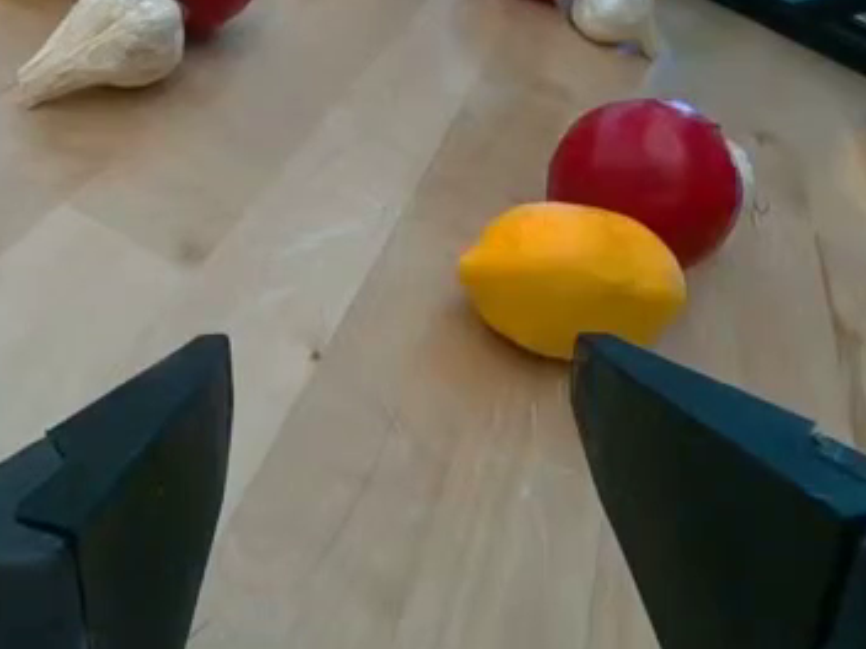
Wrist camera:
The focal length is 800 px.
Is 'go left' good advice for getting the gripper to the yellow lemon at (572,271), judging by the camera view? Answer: no
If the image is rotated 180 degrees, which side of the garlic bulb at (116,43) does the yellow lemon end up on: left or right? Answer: left
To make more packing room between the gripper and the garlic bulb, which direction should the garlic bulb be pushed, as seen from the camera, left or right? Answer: left
